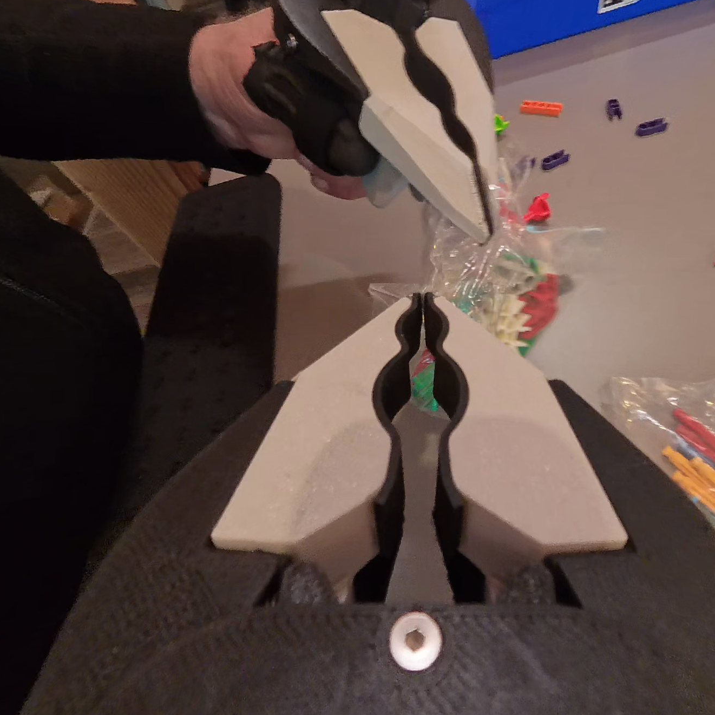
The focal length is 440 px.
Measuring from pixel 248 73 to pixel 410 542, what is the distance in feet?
0.778

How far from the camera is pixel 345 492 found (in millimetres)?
73

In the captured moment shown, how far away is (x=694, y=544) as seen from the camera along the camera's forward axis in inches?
2.29

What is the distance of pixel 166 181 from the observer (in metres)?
0.727

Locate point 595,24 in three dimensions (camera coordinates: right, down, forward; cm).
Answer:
(25.4, -35.4, 41.6)

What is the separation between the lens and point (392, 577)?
22.8 centimetres

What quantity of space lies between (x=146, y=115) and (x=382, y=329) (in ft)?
0.870

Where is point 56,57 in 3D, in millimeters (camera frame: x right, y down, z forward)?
(-173, -177, 280)

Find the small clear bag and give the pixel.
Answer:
[480, 265]

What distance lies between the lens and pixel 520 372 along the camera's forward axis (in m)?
0.093

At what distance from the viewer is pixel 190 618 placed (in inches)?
2.36

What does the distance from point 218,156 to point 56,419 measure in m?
0.186

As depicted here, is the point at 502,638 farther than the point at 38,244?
No

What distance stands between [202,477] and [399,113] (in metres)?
0.136

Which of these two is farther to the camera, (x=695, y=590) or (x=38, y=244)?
(x=38, y=244)

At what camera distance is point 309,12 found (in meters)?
0.159

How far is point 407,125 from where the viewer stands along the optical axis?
152mm
